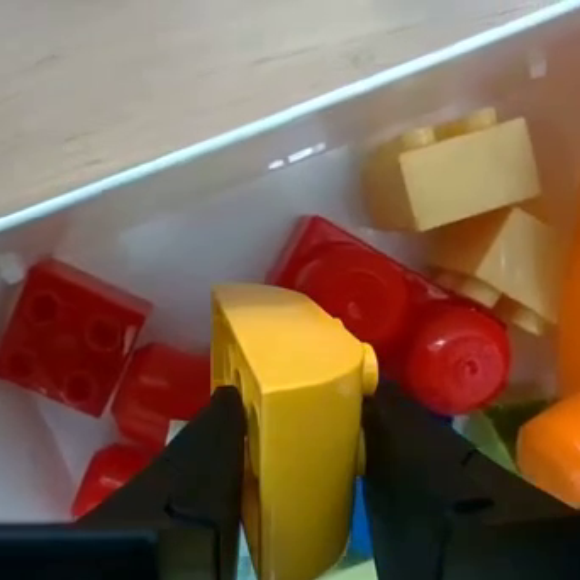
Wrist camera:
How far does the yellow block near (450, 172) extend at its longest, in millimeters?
44 mm
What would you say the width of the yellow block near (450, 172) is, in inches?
0.9 in
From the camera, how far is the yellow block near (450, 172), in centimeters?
12.9 cm
